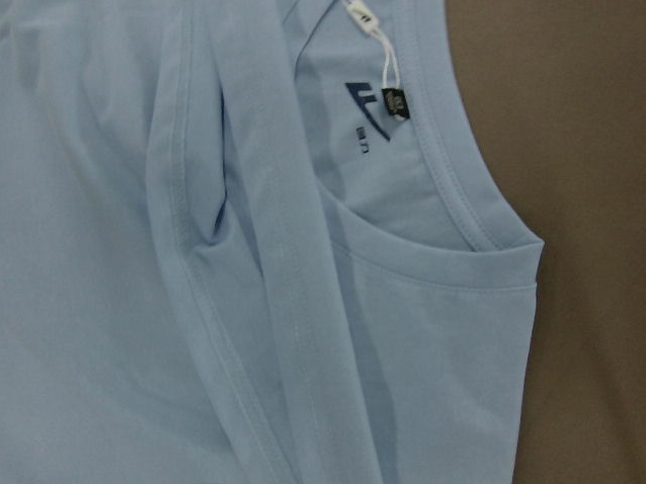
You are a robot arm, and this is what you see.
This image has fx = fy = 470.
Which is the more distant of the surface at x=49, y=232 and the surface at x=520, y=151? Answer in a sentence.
Seen from the camera, of the surface at x=49, y=232 and the surface at x=520, y=151 the further one is the surface at x=49, y=232.
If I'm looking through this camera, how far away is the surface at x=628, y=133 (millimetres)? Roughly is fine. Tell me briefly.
The surface at x=628, y=133 appears at a camera distance of 208mm.
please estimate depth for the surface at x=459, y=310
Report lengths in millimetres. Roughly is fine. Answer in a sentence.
The estimated depth of the surface at x=459, y=310 from the camera is 213mm.
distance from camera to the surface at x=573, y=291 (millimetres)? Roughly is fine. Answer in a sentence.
The distance between the camera and the surface at x=573, y=291 comes out to 207mm.
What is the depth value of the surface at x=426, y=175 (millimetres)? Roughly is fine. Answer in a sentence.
From where the picture was taken, the surface at x=426, y=175 is about 222mm away.
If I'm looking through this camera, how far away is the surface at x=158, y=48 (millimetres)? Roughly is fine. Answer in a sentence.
The photo places the surface at x=158, y=48 at a depth of 254mm.
